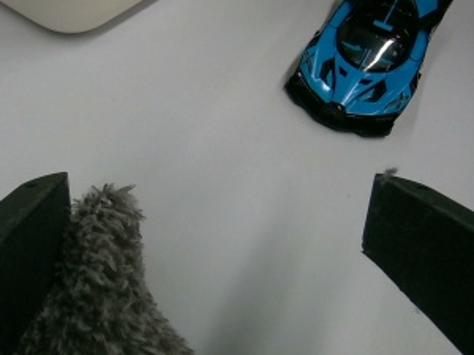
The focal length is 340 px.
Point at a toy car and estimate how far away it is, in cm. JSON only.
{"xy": [351, 82], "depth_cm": 19.7}
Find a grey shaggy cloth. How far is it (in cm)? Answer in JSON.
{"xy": [100, 319], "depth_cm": 7.4}
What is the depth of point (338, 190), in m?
0.182
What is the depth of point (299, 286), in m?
0.153
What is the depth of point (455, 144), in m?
0.206
